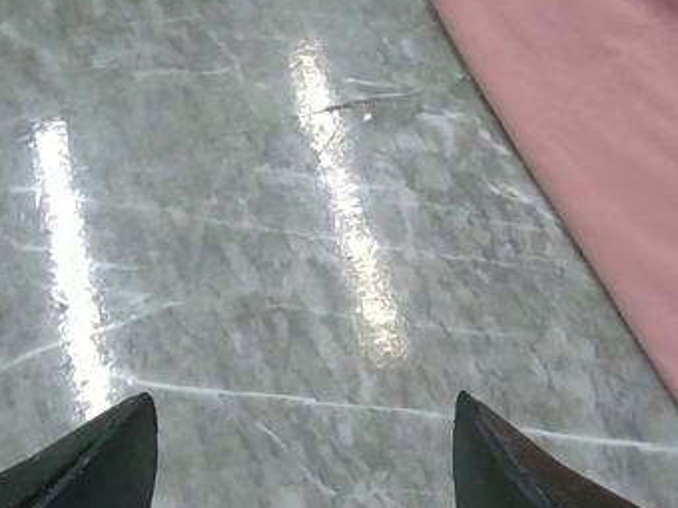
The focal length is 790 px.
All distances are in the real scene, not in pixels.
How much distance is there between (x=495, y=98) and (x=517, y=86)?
1.2 cm

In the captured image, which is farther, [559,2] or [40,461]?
[559,2]

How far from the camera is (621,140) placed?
377 millimetres

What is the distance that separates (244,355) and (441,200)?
0.383ft

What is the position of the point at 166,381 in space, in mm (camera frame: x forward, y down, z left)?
(342, 56, 76)

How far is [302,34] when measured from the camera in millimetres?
399

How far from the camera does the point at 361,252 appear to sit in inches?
14.28

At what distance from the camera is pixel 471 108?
38.6 cm

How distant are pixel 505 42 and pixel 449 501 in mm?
221

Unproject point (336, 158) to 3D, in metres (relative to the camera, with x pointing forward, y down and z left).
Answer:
(0.377, -0.045, 0.002)

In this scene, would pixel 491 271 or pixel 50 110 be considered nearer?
pixel 491 271

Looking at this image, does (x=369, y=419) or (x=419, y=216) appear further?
(x=419, y=216)

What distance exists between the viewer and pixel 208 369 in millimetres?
344

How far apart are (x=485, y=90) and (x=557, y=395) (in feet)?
0.490

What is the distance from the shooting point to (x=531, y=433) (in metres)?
0.337

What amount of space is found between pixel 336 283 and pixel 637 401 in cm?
14.3

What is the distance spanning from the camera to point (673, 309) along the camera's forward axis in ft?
1.154

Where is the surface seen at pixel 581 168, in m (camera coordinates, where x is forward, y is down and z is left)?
(0.372, -0.040, -0.113)

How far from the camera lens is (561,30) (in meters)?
0.395

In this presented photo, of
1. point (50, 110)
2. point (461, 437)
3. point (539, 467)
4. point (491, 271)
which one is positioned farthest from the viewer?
point (50, 110)

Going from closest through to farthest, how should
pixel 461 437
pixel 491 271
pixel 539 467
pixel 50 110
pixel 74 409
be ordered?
1. pixel 539 467
2. pixel 461 437
3. pixel 74 409
4. pixel 491 271
5. pixel 50 110

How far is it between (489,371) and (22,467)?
0.873 feet

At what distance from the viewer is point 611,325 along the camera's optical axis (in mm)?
352
